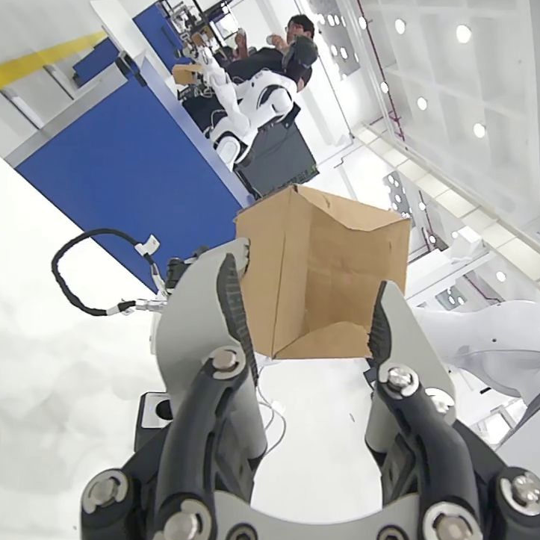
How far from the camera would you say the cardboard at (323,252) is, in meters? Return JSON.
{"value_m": 0.164}
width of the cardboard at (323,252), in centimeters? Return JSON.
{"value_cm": 8.7}
